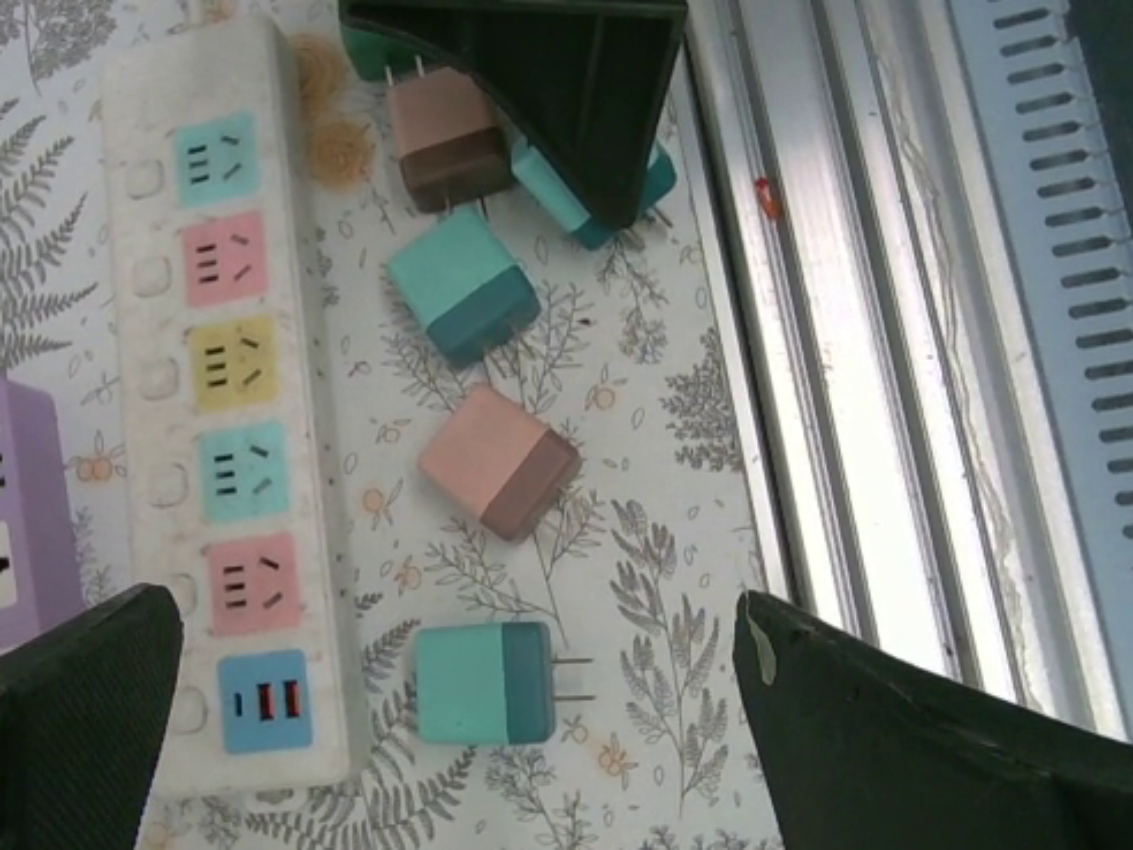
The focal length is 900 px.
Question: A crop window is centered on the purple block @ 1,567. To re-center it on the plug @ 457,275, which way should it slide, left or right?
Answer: right

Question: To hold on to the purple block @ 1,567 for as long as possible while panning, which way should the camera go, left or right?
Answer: left

